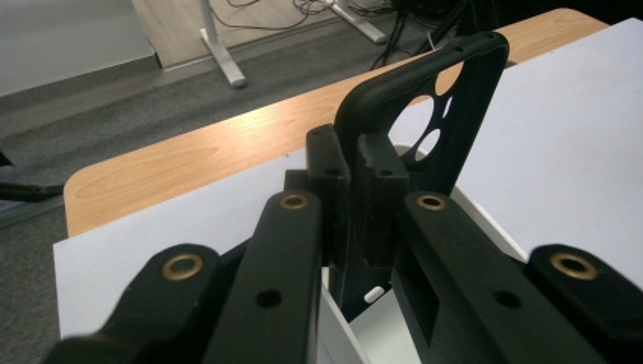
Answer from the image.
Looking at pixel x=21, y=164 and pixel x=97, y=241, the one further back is pixel x=21, y=164.
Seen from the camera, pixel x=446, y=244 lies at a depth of 0.065 metres.
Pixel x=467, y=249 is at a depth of 0.064 metres.
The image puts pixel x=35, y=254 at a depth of 0.933 metres.
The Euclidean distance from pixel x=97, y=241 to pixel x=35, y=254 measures 0.945 metres.
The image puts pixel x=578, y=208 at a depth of 0.289 metres.
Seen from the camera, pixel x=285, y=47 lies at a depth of 1.659 metres.
